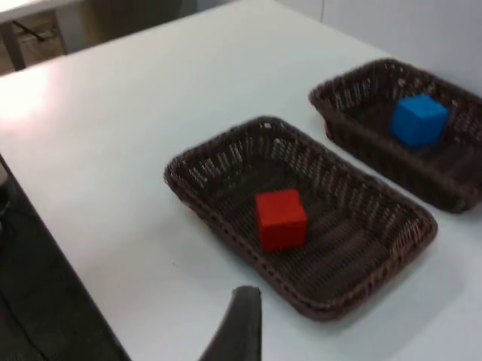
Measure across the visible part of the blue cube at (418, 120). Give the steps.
Real size ≈ 7.0 cm
Edges: (395, 111), (442, 131)
Size in pixels = √((442 − 395)² + (131 − 111)²) = 51 px
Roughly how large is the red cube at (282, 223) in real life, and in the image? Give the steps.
Real size ≈ 6.4 cm
Edges: (278, 192), (286, 247)
Size in pixels = √((286 − 278)² + (247 − 192)²) = 56 px
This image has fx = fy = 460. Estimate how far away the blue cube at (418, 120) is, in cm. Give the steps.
Distance from the camera = focal length × real size / size in pixels = 460 × 7.0 / 51 = 63.1 cm
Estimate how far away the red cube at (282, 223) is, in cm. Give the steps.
Distance from the camera = focal length × real size / size in pixels = 460 × 6.4 / 56 = 52.6 cm
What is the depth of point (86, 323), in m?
1.327
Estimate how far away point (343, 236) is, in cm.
54.8
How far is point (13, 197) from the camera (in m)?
1.573
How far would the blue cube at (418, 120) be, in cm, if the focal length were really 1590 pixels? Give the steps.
Distance from the camera = focal length × real size / size in pixels = 1590 × 7.0 / 51 = 218.2 cm
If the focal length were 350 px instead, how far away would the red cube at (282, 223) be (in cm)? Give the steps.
Distance from the camera = focal length × real size / size in pixels = 350 × 6.4 / 56 = 40.0 cm
